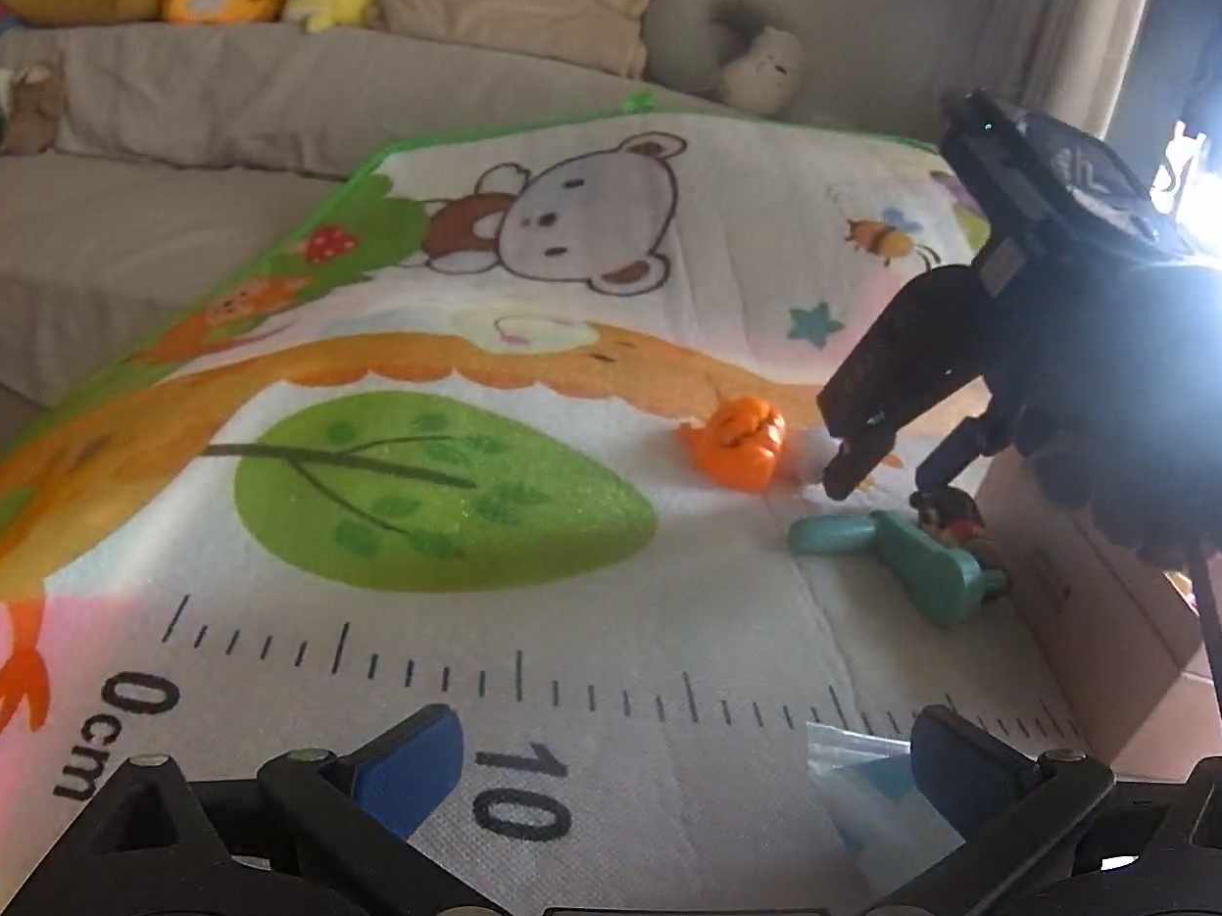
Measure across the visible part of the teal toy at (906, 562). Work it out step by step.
Physical span ≈ 8.1 cm
Endpoints: (815, 516), (982, 602)
Span in pixels = √((982 - 815)² + (602 - 516)²) = 188 px
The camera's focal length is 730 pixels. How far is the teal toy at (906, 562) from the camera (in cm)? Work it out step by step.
Depth = focal length × physical span / span in pixels = 730 × 8.1 / 188 = 31.5 cm
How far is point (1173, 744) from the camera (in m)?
0.225
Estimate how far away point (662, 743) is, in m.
0.194
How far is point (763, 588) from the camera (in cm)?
27.5
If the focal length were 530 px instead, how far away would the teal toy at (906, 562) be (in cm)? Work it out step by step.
Depth = focal length × physical span / span in pixels = 530 × 8.1 / 188 = 22.8 cm
